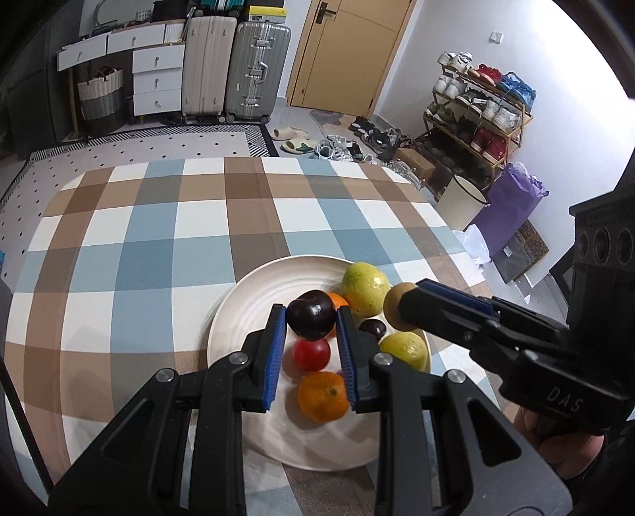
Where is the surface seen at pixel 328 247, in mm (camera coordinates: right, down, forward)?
(21, -3, 299)

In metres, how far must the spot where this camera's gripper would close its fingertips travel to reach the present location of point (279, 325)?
0.026

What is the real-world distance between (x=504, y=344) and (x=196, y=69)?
1.705 metres

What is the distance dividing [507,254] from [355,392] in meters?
1.566

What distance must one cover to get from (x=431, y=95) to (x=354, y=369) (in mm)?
2235

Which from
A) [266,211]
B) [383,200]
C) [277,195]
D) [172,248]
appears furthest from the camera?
[383,200]

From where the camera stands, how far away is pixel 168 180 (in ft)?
0.991

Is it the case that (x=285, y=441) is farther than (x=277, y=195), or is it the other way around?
(x=277, y=195)

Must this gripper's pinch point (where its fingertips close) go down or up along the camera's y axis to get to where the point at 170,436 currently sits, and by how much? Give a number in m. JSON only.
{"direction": "down", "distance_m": 0.020}

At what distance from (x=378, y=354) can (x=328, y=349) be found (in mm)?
109

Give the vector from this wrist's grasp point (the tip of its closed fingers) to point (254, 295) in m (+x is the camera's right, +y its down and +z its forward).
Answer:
(-0.051, 0.007, 0.081)

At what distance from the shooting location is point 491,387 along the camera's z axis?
21.2cm

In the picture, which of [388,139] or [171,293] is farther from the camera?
[388,139]

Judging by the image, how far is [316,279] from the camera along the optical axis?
244 mm

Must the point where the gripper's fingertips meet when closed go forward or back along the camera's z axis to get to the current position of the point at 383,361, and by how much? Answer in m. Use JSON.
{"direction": "back", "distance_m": 0.051}

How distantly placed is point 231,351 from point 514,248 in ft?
5.111

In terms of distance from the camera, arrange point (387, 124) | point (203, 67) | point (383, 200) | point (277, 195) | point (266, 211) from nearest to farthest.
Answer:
point (266, 211) < point (277, 195) < point (383, 200) < point (203, 67) < point (387, 124)

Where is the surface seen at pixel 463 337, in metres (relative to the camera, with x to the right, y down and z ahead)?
(0.070, 0.040, 0.092)

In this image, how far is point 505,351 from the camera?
0.224 ft

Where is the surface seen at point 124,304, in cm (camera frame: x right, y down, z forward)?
(-17.8, 5.3, 17.8)

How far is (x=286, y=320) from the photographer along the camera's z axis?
120 mm

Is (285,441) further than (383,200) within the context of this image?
No

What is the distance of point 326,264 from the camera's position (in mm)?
247

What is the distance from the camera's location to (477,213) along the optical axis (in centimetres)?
109.0

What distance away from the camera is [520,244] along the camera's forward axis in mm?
1044

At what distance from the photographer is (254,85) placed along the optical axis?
128.4cm

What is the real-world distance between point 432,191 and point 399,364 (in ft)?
5.389
